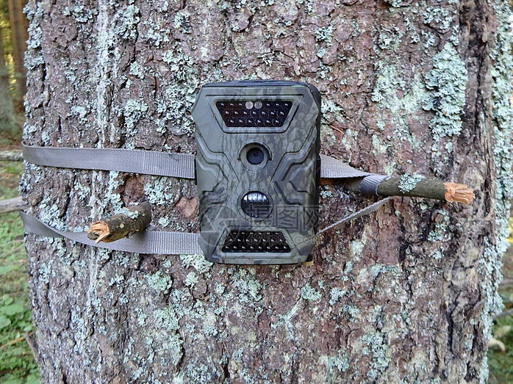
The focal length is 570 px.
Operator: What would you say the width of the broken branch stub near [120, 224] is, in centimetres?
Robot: 1.8 centimetres
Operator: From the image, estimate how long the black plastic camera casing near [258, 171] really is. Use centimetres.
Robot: 13.6 centimetres
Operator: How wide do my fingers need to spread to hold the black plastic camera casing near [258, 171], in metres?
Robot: 0.090 metres
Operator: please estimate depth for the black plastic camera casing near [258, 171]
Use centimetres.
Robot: 41.7 centimetres
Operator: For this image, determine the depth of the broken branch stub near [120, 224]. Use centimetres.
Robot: 41.5 centimetres
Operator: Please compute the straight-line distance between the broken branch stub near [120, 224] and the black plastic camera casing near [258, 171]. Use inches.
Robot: 4.3 inches
